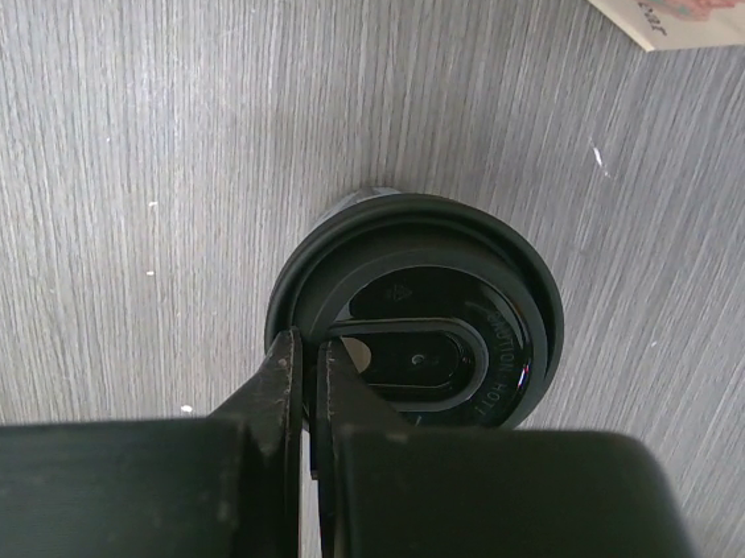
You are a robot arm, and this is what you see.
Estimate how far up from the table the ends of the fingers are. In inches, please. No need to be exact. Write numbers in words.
Four inches
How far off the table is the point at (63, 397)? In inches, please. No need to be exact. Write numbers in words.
Zero inches
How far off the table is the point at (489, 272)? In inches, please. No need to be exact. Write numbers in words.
Four inches
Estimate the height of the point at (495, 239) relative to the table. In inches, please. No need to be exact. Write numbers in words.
Four inches
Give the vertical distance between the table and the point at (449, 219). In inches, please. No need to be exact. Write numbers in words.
Four inches
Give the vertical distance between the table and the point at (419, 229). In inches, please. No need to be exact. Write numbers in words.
Four inches
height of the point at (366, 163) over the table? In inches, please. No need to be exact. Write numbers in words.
Zero inches
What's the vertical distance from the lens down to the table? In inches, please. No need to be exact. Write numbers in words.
Nine inches
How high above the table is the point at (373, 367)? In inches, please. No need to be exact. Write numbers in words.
Four inches
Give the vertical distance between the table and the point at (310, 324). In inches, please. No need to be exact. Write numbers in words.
Four inches
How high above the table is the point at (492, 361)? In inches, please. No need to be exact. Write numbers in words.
Four inches
